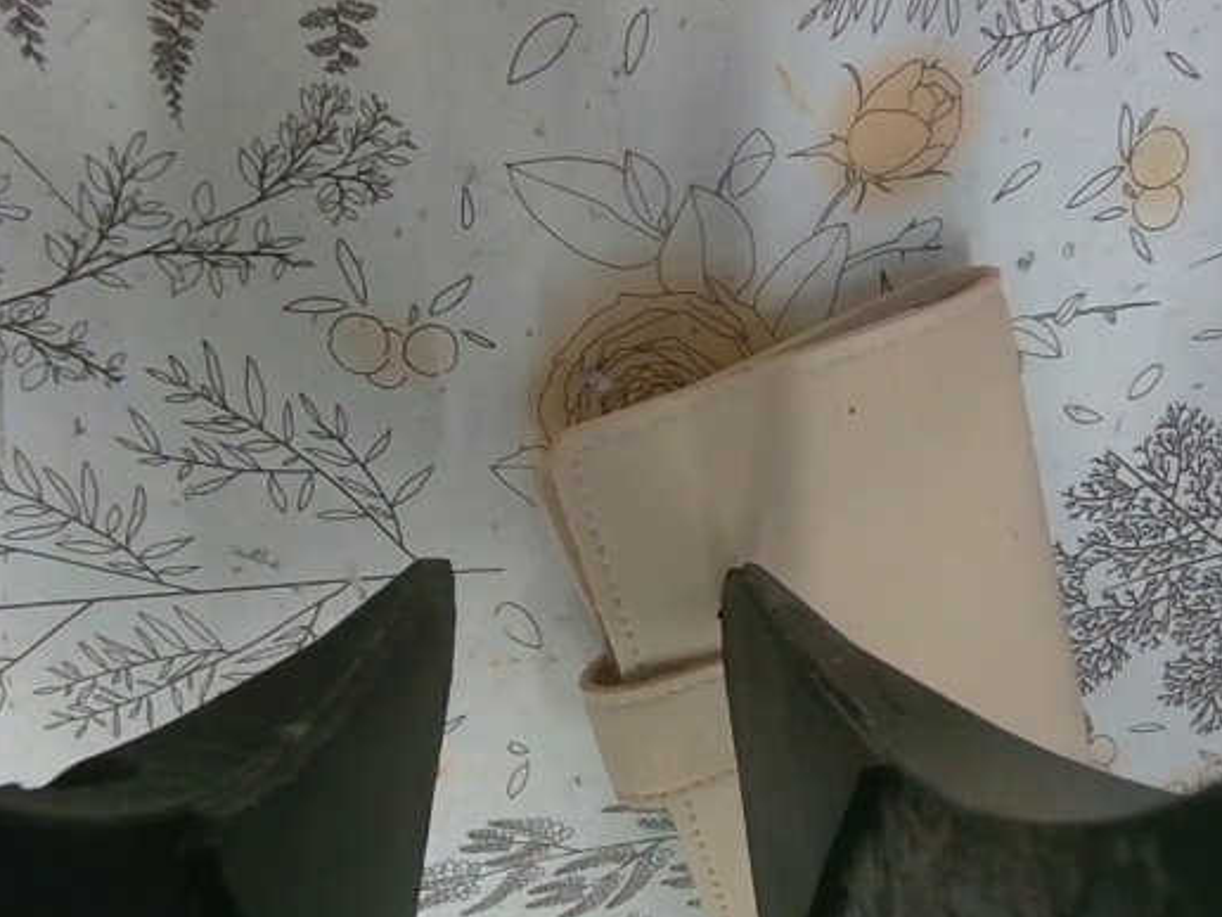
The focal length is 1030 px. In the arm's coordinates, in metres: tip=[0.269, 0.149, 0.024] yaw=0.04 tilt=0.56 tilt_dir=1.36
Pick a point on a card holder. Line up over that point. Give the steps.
Card holder: at (830, 467)
Where the gripper would land: (585, 582)
Gap right in the image ≈ 0.038 m
Gap up in the image ≈ 0.016 m
Image right, in the arm's axes = (cos(yaw), sin(yaw)) = (cos(0.04), sin(0.04)) = (0.999, 0.040)
Image up, in the arm's axes = (-sin(yaw), cos(yaw)) = (-0.040, 0.999)
Move = gap right × image right + gap up × image up = 0.038 × (0.999, 0.040) + 0.016 × (-0.040, 0.999) = (0.037, 0.018) m
Target = tip + move = (0.269, 0.149) + (0.037, 0.018) = (0.306, 0.167) m
Length of the move = √(0.037² + 0.018²) = 0.041 m
Lined up before the move (within 0.02 m)? 0.041 ≥ 0.02, so no
